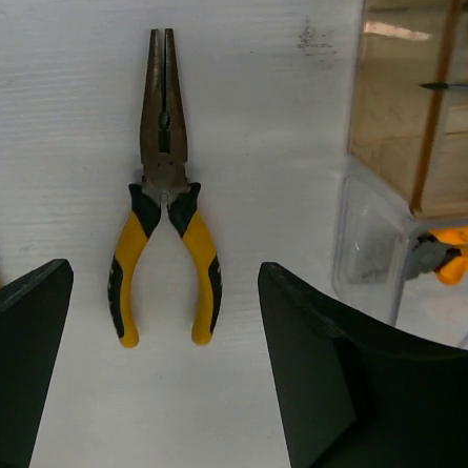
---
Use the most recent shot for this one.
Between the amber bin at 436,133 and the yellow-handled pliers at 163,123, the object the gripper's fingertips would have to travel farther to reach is the amber bin.
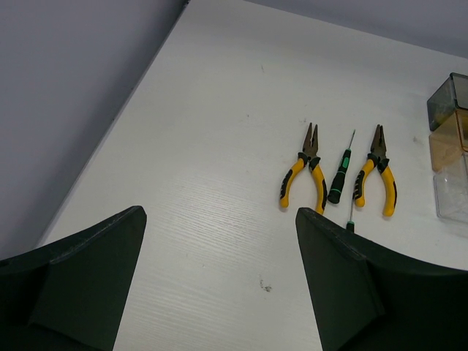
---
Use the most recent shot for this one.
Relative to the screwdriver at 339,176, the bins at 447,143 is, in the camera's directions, 17 centimetres to the right, 5 centimetres up and 1 centimetre forward.
